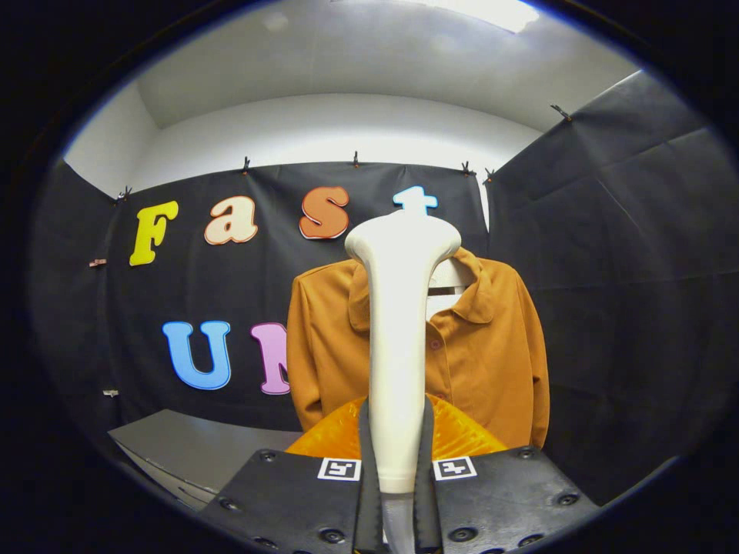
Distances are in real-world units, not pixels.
The Euclidean distance from the spot at (572, 388) to the spot at (379, 201) measures 43.6 inches.
Along the camera's viewing axis, the spot at (572, 388) is 20.7 inches out.
Checking the spot at (379, 201) against the spot at (610, 295), the one with less depth is the spot at (610, 295).
Taking depth into account, the spot at (457, 145) and the spot at (588, 373) are 57.7 inches apart.
The direct distance between the spot at (387, 406) and the spot at (563, 221) works out to 35.1 inches.
In the comparison between the spot at (563, 221) and the spot at (387, 406), the closer to the camera is the spot at (387, 406).
The photo places the spot at (588, 373) at a depth of 18.9 inches.
The spot at (457, 145) has a depth from the camera of 48.9 inches.
